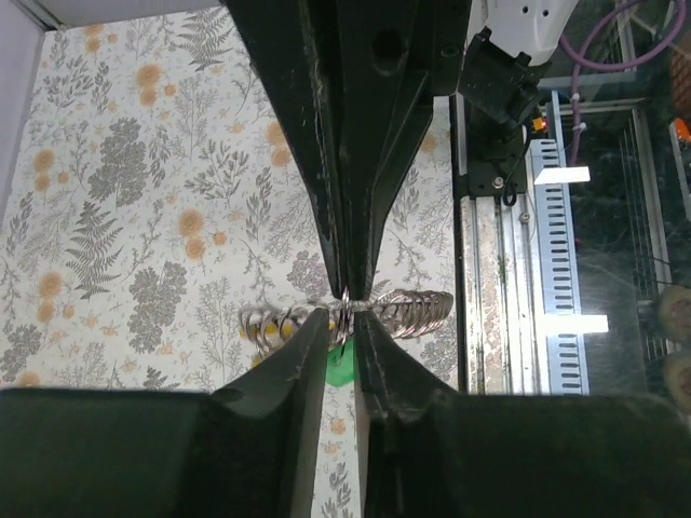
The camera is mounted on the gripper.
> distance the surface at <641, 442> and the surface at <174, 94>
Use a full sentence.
A straight line from the surface at <641, 442> to the surface at <174, 94> would be 75.4 centimeters long.
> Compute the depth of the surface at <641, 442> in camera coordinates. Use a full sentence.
Judging by eye, the surface at <641, 442> is 3.1 centimeters from the camera.
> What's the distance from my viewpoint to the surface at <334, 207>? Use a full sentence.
From the viewpoint of this photo, the surface at <334, 207> is 12.5 centimeters away.
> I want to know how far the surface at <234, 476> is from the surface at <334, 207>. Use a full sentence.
The Euclidean distance from the surface at <234, 476> to the surface at <334, 207> measures 8.6 centimeters.
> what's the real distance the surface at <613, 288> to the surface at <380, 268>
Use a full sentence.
The distance of the surface at <613, 288> from the surface at <380, 268> is about 27.1 centimeters.
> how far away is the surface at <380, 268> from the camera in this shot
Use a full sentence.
Looking through the camera, the surface at <380, 268> is about 53.5 centimeters away.
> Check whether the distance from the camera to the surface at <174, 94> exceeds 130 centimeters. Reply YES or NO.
NO.
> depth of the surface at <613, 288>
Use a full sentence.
In camera coordinates, the surface at <613, 288> has a depth of 47.7 centimeters.
